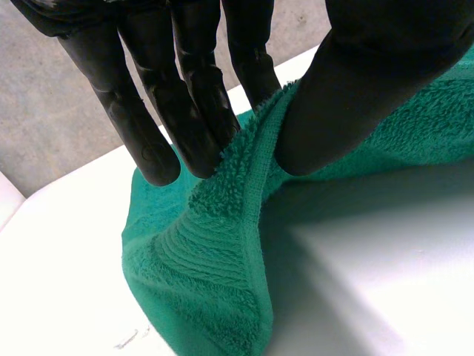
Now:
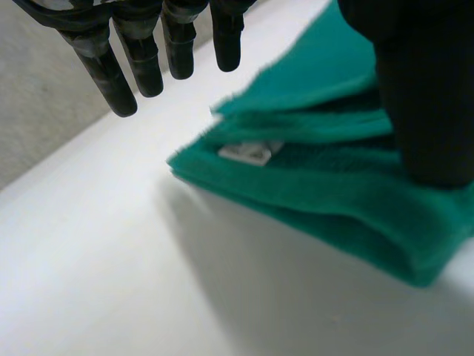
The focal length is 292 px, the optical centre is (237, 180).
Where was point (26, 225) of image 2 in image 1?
[129, 187]
